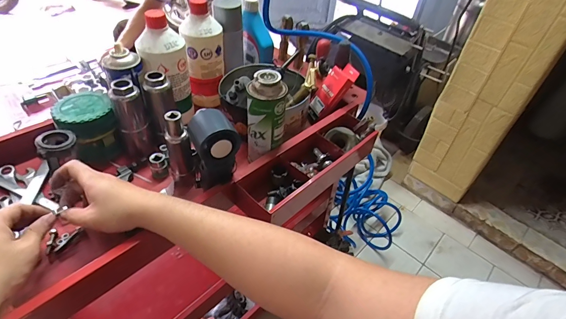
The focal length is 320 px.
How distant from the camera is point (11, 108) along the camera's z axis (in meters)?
1.520

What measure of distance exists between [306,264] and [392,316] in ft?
0.328

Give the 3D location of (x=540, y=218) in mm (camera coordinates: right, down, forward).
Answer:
(1187, 273, 1498)

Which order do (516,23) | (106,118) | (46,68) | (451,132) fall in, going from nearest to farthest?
(106,118), (516,23), (451,132), (46,68)

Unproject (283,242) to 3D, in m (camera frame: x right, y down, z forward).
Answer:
(0.001, 0.092, 0.359)

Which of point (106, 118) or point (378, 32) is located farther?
point (378, 32)

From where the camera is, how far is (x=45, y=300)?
0.373 m

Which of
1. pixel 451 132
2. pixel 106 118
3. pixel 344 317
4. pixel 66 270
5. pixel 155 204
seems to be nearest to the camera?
pixel 344 317

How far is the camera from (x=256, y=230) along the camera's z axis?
14.74 inches

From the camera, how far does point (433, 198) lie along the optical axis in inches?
59.78

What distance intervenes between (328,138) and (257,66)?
0.793 ft

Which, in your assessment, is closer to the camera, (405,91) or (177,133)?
(177,133)

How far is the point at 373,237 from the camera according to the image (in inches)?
52.90

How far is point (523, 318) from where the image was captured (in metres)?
0.211

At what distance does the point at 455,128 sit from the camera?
1278mm

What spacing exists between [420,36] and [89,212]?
1240 mm

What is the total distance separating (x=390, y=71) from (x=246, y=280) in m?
1.253

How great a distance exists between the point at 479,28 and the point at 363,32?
44.4 cm

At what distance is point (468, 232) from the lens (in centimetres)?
143.1

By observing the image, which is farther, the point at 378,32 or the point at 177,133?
the point at 378,32

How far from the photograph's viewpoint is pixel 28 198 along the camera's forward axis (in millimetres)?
521

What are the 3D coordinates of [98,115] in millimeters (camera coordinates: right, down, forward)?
(-317, -75, 557)

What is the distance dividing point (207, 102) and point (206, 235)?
41.0 cm
